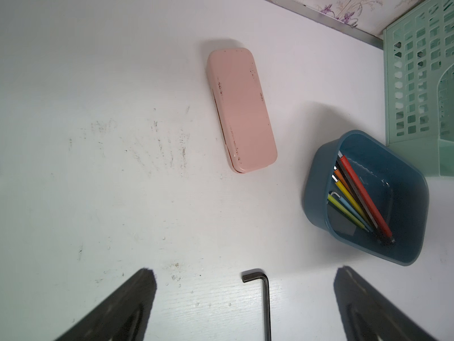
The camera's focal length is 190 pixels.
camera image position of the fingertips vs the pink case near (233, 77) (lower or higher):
lower
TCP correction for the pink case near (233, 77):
left by 1.8 centimetres, up by 7.3 centimetres
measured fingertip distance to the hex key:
22.1 centimetres
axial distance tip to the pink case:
22.9 centimetres
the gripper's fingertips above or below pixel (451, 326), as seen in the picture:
above
